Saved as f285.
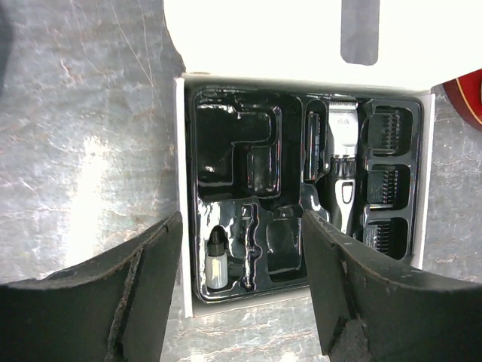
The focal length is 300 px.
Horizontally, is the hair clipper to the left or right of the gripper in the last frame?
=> right
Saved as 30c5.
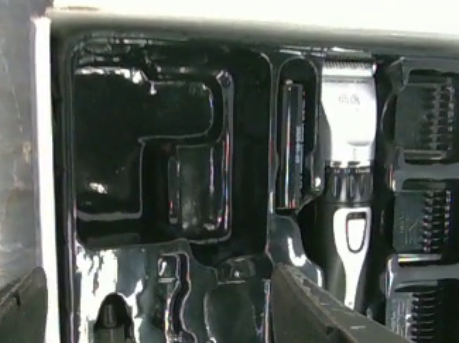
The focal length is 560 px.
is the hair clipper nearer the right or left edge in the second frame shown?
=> right
